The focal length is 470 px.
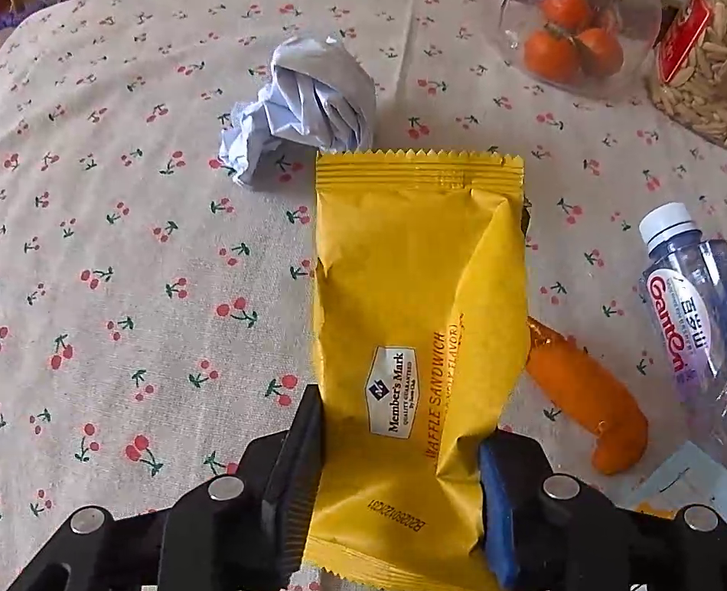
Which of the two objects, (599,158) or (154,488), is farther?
(599,158)

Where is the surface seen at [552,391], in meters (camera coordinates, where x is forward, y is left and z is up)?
(0.187, -0.080, -0.041)

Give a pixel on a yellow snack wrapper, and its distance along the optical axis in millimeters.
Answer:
[415,328], 110 millimeters

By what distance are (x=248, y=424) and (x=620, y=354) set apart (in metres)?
0.18

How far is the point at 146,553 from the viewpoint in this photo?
6.9 centimetres

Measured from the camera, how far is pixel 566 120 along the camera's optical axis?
0.28m

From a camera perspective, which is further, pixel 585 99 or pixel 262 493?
pixel 585 99

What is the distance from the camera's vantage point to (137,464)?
176 mm

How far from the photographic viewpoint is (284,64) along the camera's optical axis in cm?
17.0

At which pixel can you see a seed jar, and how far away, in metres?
(723, 61), 0.230 metres

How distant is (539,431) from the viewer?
0.19 m

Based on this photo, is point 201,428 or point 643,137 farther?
point 643,137

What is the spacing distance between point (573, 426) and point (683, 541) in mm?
144

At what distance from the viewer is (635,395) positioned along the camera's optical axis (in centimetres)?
20.3

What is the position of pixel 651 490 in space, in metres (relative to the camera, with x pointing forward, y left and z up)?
(0.156, -0.117, -0.081)

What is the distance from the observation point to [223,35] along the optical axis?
0.29 metres

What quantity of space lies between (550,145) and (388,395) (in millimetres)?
223

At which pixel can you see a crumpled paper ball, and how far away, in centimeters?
[310, 106], 17.9 centimeters

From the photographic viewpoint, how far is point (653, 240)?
0.680 feet

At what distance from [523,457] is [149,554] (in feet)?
0.25
